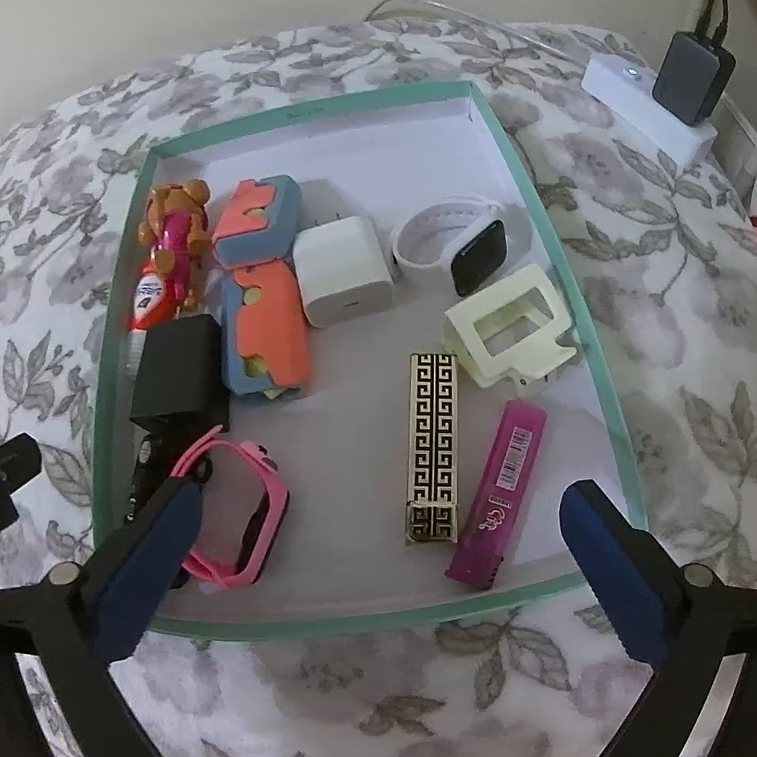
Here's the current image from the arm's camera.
Given the location of the gold-patterned bar at (432,442), the move that brings the shallow teal-rimmed box at (597,364) there in camera terms is 7 centimetres left, 3 centimetres down and 0 centimetres forward.
direction to move the cream clip to reach the black charger at (179,374), left or right: left
To place the white smartwatch at the white power strip, the robot would have to move it horizontally to the right in the image.
from the camera's view, the white power strip is, relative to the pink watch, on the right.
Along the image's vertical axis, the gold-patterned bar at (432,442) is displaced from the orange-and-blue case at (262,293) in this direction: down.
Seen from the camera, the offset of the pink watch at (246,514) from the white charger at (343,271) is 4 centimetres left, 11 centimetres down and 1 centimetre back.
Measured against the dog toy, the cream clip falls to the right in the image.
compared to the gold-patterned bar at (432,442), the orange-and-blue case at (262,293) is more to the left in this shot.
